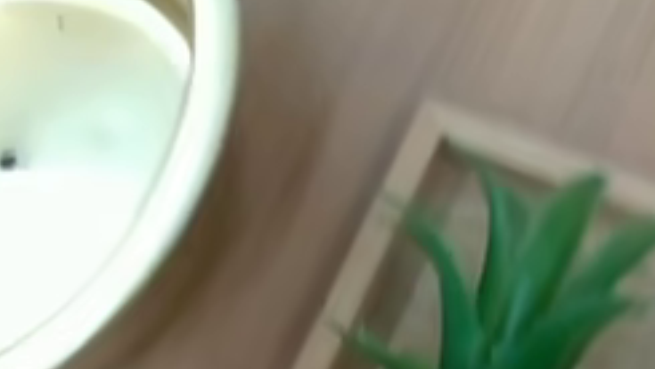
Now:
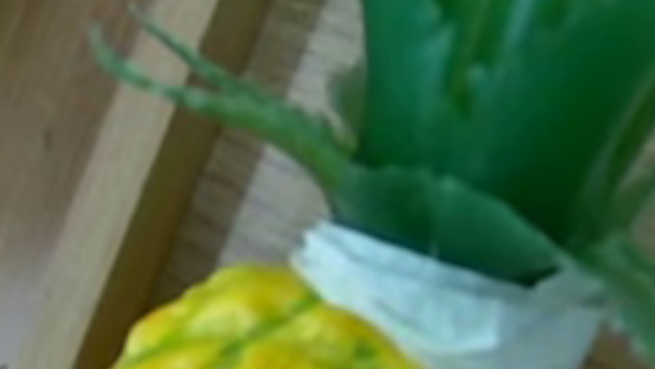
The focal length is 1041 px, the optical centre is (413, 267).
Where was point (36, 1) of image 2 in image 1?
[228, 304]
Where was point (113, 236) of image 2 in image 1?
out of view
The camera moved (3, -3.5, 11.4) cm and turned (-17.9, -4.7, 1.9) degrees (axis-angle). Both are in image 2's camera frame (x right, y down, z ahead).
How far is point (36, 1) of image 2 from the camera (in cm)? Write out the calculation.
Match in image 1: (228, 304)
Lens distortion: small
With the camera's turn undone = (228, 304) rotated by (17.9, 4.7, -1.9) degrees = (306, -22)
Parallax in x = 306 - 36 = 270 px
Pixels from centre = 306 - 413 = -107 px
Depth = (focal length * move right - pixels from centre * move ahead) / parallax = (1041 * 3 - (-107) * 11.4) / 270 = (3123 - (-1219.8)) / 270 = 4342.8 / 270 = 16.1 cm
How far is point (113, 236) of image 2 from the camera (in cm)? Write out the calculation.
Match in image 1: out of view, so can't triangulate
Depth by eye ≈ 12.9 cm
